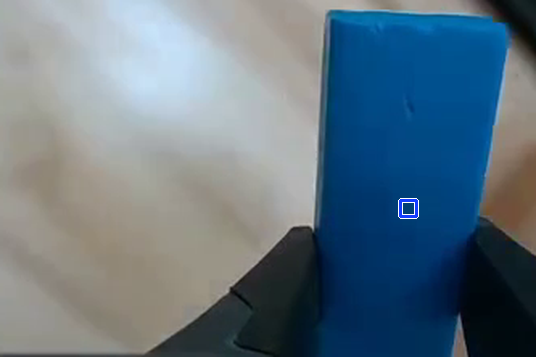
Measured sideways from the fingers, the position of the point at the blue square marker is 5 mm right.
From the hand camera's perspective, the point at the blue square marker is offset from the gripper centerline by 16 mm up.
